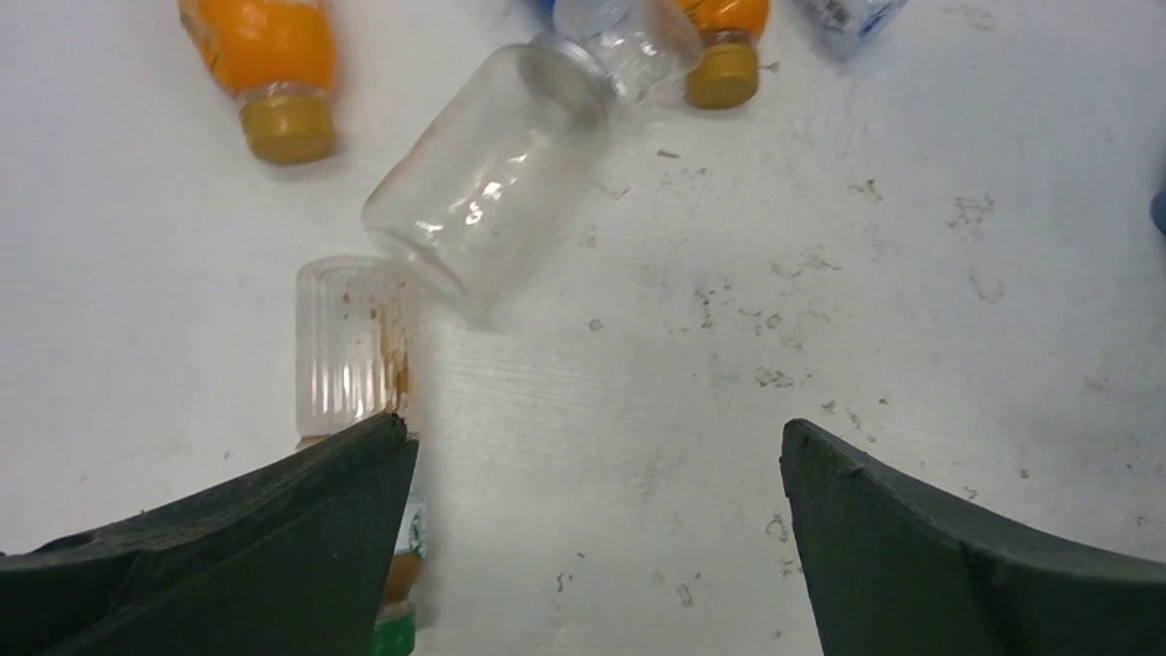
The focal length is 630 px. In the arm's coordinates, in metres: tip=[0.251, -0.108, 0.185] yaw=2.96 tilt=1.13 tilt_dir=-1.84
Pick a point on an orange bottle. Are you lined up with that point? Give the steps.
Orange bottle: pixel (264, 40)
Going straight down, the gripper lands at: (543, 472)
Error right in the picture ≈ -0.137 m
Error up in the picture ≈ 0.187 m
Picture right, in the arm's axes = (cos(yaw), sin(yaw)) = (cos(2.96), sin(2.96)) = (-0.984, 0.181)
Picture up, in the arm's axes = (-sin(yaw), cos(yaw)) = (-0.181, -0.984)
Move = error right × picture right + error up × picture up = -0.137 × (-0.984, 0.181) + 0.187 × (-0.181, -0.984) = (0.101, -0.209) m
New position = tip + move = (0.251, -0.108) + (0.101, -0.209) = (0.352, -0.317) m
Length of the move = √(0.101² + (-0.209)²) = 0.232 m
Lined up (within 0.02 m)? 0.232 ≥ 0.02, so no
